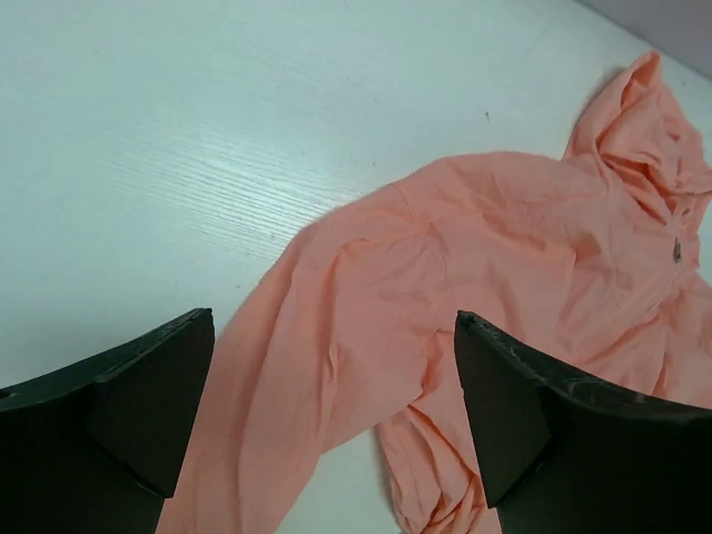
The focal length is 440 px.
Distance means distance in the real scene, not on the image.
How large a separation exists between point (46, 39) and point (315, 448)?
0.380 metres

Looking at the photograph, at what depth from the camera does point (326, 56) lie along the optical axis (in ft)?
1.294

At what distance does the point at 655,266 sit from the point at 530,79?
0.267m

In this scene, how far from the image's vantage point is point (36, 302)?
1.073 feet

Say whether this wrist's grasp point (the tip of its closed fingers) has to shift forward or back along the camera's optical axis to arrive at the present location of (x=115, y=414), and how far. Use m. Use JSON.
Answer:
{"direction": "back", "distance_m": 0.061}

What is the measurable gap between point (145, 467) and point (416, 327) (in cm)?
32.6

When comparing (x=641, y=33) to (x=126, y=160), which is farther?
(x=641, y=33)

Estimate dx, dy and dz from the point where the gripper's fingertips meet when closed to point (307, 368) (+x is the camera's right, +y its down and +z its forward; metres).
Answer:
(-0.027, 0.063, 0.208)

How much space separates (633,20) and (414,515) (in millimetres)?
596

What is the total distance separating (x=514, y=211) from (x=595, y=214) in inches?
4.16

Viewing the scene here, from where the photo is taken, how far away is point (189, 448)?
34.3 cm

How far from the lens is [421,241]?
41.3cm

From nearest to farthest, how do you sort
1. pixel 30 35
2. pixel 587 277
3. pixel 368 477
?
pixel 30 35, pixel 368 477, pixel 587 277

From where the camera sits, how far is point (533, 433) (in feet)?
0.279

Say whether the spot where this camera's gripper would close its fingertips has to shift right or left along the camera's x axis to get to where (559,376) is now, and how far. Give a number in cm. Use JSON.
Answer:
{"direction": "right", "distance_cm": 4.8}

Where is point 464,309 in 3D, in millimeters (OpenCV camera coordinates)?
(112, 37, 419)

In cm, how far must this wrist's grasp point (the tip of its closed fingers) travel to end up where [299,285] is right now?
21.0

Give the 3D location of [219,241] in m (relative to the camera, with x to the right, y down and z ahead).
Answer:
(-0.108, -0.025, 0.368)

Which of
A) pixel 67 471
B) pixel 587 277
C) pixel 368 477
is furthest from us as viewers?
pixel 587 277

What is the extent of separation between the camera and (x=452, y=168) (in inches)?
16.52

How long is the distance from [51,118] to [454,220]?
35.0cm

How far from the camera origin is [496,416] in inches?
4.20

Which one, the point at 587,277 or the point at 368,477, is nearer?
the point at 368,477

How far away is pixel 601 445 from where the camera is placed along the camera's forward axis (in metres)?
0.062

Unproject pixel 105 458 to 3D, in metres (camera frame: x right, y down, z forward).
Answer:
(-0.048, 0.037, 0.085)

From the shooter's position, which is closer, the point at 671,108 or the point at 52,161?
the point at 52,161

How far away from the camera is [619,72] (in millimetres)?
505
